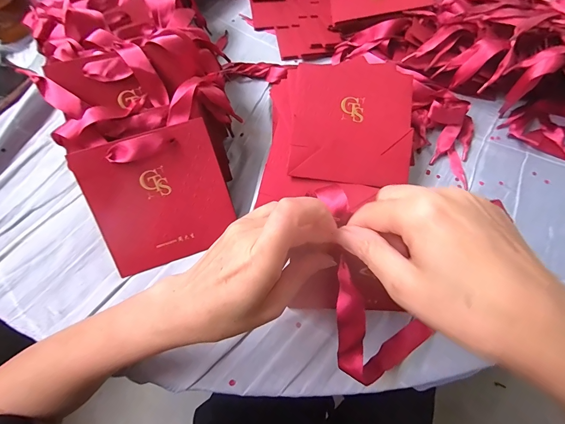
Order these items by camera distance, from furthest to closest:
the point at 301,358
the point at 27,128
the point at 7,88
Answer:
the point at 7,88, the point at 27,128, the point at 301,358

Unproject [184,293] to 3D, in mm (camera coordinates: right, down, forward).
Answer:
(-66, 54, 203)

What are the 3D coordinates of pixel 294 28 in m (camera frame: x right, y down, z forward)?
(0.019, -0.303, 0.501)

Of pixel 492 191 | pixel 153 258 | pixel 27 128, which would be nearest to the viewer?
pixel 153 258

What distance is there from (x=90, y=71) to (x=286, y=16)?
13.55 inches

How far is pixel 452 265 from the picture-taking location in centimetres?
13.5

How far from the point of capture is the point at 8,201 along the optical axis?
377 millimetres

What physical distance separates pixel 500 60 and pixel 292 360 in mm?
432

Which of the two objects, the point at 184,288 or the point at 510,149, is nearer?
the point at 184,288

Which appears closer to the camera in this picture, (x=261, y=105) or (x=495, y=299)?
(x=495, y=299)

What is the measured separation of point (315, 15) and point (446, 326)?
1.701 feet

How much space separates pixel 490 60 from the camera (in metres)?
0.383

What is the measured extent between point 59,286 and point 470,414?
1148mm

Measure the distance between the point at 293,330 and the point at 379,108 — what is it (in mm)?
268

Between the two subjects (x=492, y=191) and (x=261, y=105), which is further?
(x=261, y=105)

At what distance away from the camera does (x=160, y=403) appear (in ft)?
3.293

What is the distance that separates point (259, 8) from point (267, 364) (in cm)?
56.7

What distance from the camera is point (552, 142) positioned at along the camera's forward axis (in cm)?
40.4

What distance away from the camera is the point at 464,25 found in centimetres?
40.4

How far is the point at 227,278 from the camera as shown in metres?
0.181

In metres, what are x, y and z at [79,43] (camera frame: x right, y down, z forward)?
(-0.229, -0.190, 0.341)

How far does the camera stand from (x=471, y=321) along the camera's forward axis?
0.130 meters

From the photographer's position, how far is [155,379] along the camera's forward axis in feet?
0.960
